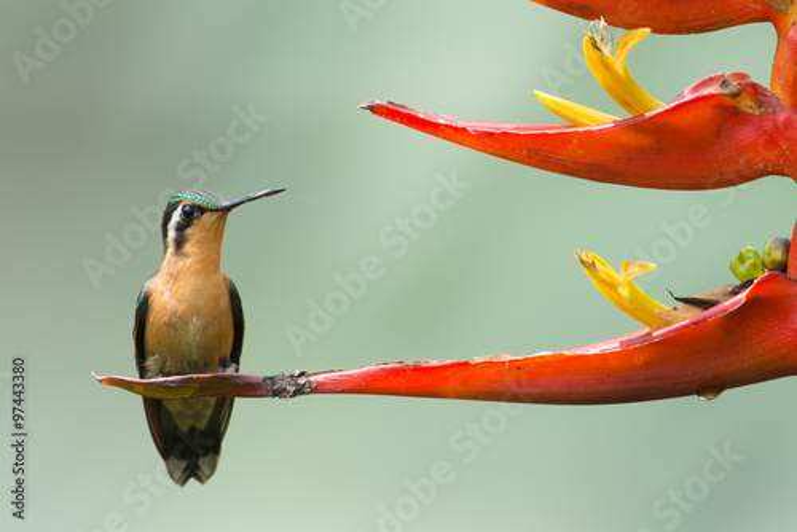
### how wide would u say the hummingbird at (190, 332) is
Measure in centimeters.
3.1

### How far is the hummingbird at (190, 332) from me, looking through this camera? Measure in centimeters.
39.6

